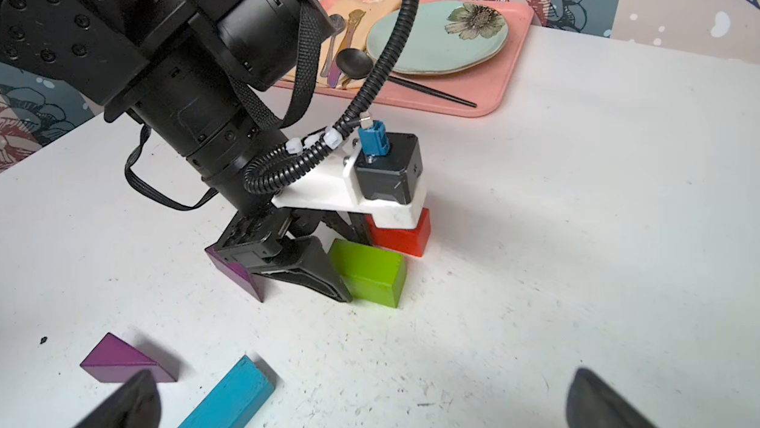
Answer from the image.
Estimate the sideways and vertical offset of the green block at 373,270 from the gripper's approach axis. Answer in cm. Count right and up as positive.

0.5, -12.7

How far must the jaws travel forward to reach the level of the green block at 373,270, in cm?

18.4

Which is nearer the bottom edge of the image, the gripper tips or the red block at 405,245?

the gripper tips

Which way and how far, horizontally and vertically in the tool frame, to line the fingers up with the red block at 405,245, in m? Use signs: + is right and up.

0.033, -0.131

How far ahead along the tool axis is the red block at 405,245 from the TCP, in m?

0.218

